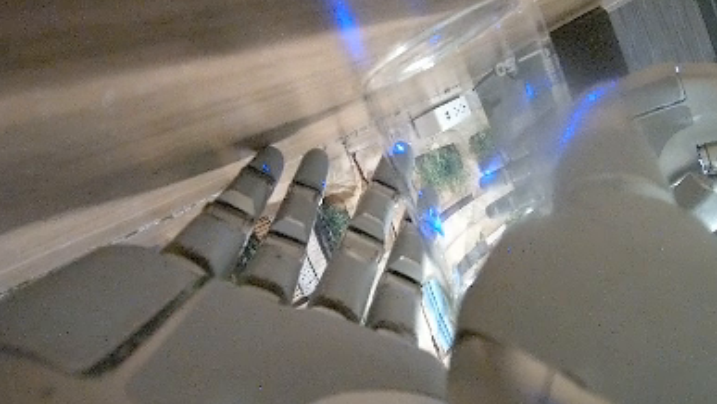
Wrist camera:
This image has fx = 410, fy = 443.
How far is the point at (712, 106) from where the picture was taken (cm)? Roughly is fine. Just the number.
29
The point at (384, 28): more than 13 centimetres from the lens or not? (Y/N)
N.
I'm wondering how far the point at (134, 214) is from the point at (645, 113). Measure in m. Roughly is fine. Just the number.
0.35
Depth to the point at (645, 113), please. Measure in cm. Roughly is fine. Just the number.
31
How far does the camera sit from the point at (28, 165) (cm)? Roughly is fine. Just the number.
7
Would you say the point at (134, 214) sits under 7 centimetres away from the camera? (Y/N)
N.
